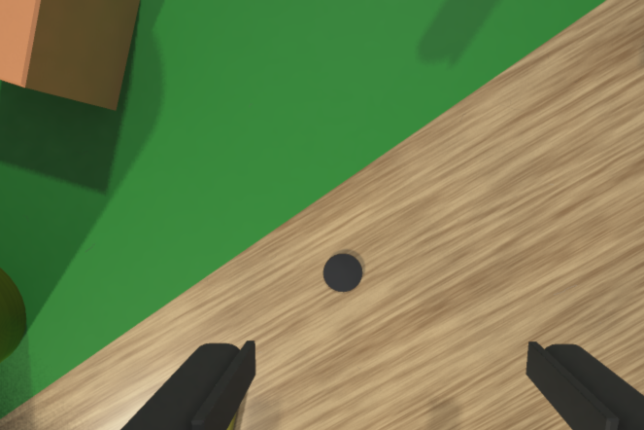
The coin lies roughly 86 millimetres from the fingertips.
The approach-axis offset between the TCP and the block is 40 millimetres.
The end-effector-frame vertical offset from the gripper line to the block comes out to 94 millimetres up.
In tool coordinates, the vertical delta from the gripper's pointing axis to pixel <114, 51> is 101 millimetres up.
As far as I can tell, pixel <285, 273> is 186 millimetres from the camera.
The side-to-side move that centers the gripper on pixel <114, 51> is 111 millimetres to the left.
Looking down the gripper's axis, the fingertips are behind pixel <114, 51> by 71 millimetres.
